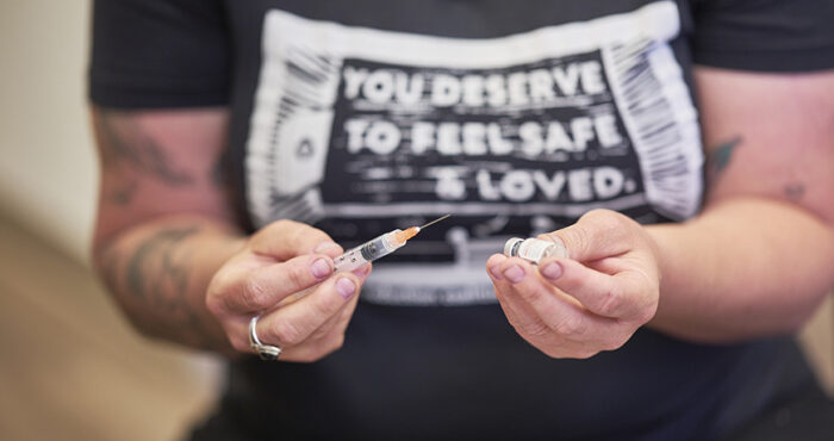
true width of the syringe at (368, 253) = 0.4 inches
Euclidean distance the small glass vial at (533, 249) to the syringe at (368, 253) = 3.4 inches
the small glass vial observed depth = 21.8 inches
